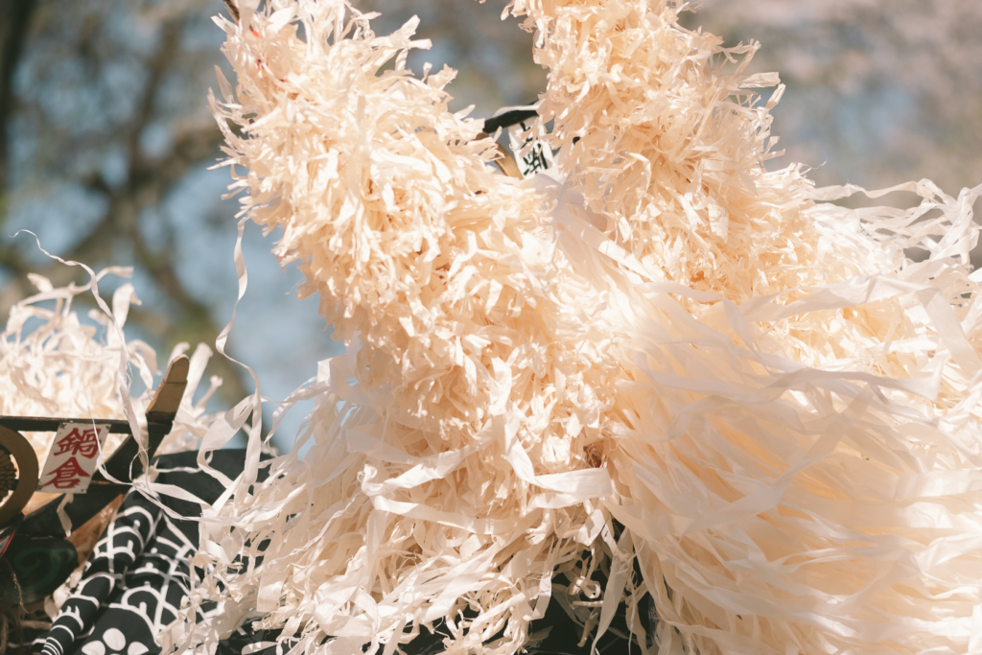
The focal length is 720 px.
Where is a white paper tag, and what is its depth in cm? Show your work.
Pixel: (73, 457)
Edges: (50, 492), (94, 424)
Span in the image = sqrt((94 - 50)^2 + (492 - 424)^2) = 81 px
True span ≈ 7.5 cm
Depth = focal length * true span / span in the image = 720 * 7.5 / 81 = 66.7 cm
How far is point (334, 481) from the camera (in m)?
0.553
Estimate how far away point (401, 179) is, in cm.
43.0
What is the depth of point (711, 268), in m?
0.487
